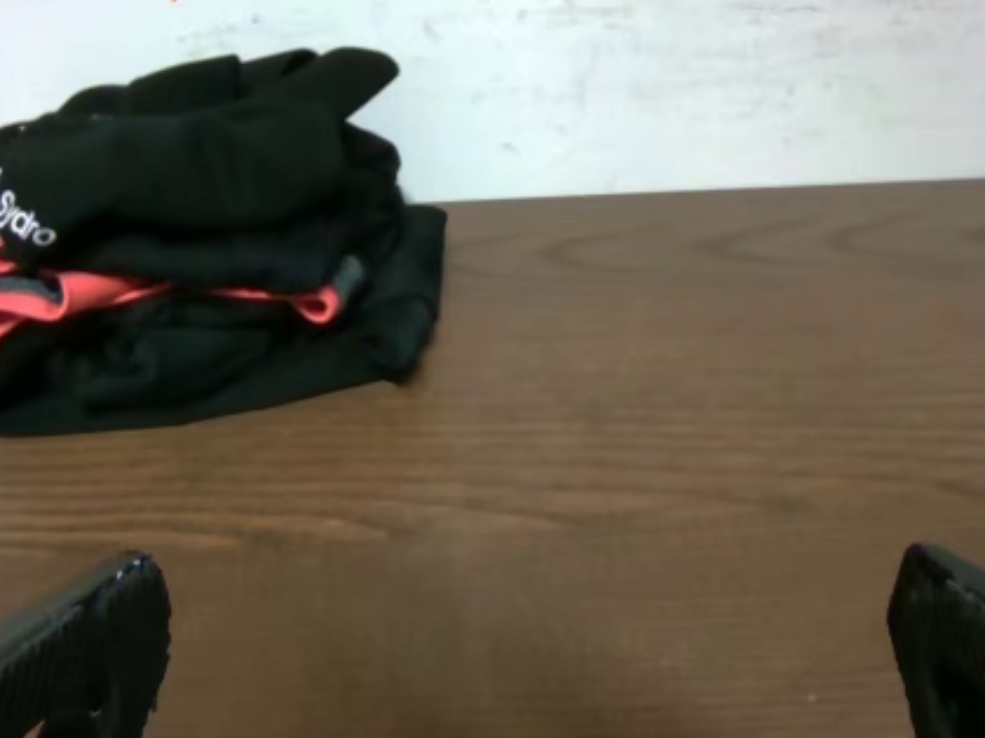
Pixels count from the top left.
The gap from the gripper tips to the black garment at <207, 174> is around 30 cm.
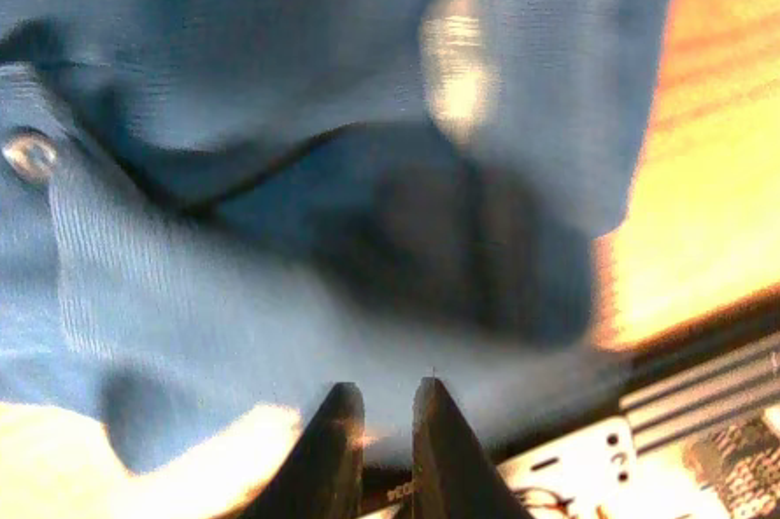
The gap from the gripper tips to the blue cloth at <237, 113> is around 12 cm.
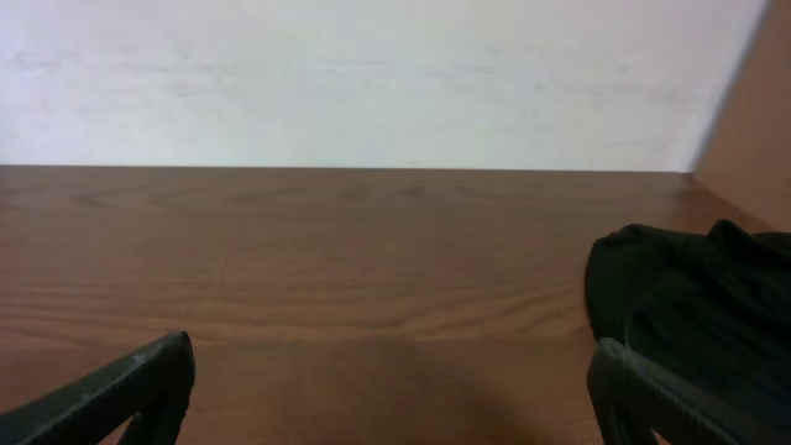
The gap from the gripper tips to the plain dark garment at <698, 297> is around 34 cm.
